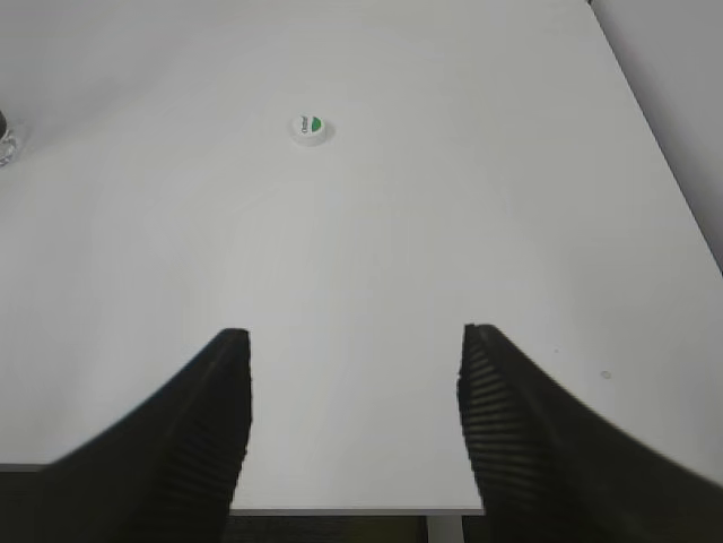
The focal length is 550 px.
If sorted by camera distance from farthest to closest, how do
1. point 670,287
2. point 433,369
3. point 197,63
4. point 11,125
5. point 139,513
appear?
point 197,63
point 11,125
point 670,287
point 433,369
point 139,513

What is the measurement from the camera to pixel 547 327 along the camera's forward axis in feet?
1.33

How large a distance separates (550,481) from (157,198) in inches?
16.95

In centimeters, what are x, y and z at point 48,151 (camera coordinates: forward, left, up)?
(47.5, 26.8, 8.5)

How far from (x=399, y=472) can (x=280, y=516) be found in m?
0.07

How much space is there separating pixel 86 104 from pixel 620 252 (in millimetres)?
487

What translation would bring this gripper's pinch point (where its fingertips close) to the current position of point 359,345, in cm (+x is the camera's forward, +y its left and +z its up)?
(26.4, 0.2, -4.0)

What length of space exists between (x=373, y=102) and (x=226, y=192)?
181mm

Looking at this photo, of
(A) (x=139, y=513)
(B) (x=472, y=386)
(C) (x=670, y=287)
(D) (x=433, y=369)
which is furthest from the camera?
(C) (x=670, y=287)

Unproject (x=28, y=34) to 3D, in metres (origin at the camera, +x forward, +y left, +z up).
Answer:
(0.572, 0.344, 0.222)

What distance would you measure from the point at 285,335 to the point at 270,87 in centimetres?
27.7

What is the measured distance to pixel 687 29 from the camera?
0.54 meters

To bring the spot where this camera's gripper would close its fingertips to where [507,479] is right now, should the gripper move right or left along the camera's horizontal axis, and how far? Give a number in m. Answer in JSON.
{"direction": "right", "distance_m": 0.025}

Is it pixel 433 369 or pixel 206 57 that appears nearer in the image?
pixel 433 369

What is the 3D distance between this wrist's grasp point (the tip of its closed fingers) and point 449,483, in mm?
248

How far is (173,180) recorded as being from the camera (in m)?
0.47

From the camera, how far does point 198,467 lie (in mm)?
84

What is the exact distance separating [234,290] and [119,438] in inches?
13.10

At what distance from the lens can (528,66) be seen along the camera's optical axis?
0.61 meters

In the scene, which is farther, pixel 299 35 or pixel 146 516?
pixel 299 35

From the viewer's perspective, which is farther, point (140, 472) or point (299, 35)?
point (299, 35)

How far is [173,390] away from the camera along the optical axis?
90mm

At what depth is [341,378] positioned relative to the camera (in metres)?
0.37

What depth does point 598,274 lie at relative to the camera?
1.443 ft

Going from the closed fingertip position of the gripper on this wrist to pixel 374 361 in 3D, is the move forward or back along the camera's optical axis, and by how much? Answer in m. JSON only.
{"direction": "forward", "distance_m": 0.258}

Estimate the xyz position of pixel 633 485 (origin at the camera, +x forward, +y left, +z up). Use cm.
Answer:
(6.6, -3.2, -2.8)

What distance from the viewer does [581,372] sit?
0.39m
